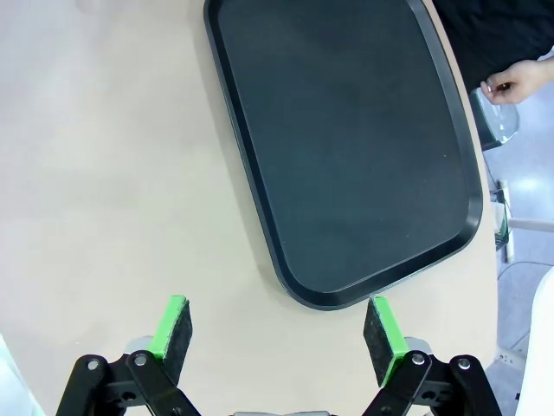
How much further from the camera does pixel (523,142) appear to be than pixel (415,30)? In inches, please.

47.3

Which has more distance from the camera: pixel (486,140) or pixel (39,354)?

pixel (486,140)

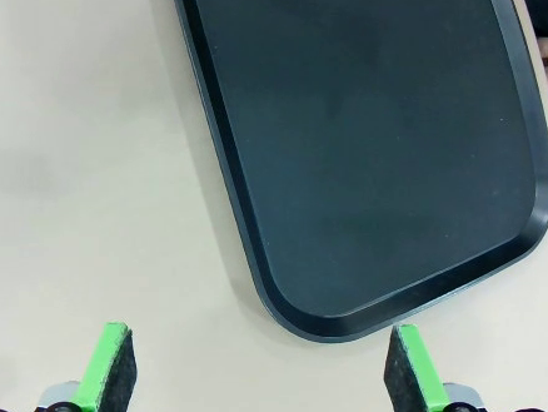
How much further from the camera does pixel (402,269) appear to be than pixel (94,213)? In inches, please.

2.1

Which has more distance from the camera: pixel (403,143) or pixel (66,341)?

pixel (403,143)

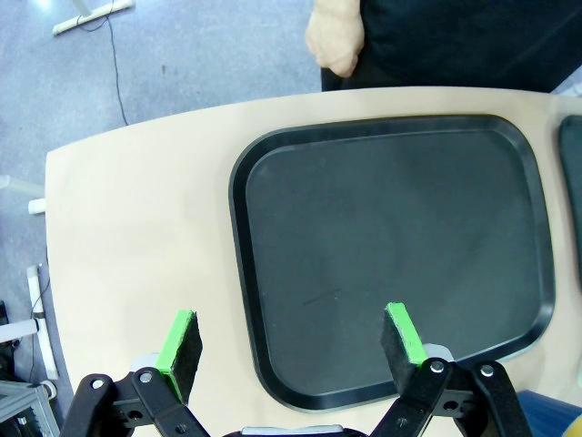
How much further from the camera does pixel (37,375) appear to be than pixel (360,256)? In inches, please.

30.0

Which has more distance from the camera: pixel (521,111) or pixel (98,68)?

pixel (98,68)

